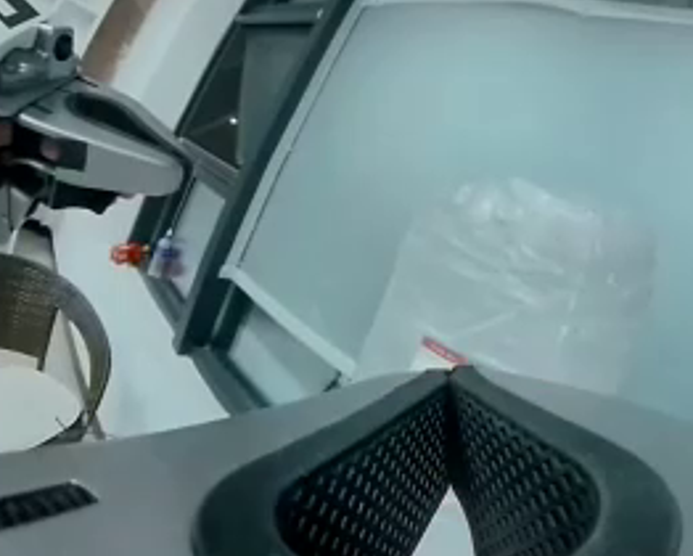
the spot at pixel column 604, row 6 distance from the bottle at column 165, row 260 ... 2176 millimetres
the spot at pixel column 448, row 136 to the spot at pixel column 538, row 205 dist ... 850 millimetres
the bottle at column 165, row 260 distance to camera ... 2096 millimetres
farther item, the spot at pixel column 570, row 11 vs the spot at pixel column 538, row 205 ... the spot at pixel column 570, row 11
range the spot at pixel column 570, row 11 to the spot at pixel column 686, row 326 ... 859 millimetres
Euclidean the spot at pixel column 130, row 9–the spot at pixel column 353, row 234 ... 2608 millimetres
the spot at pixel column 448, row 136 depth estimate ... 1029 millimetres
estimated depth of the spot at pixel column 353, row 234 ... 1229 millimetres
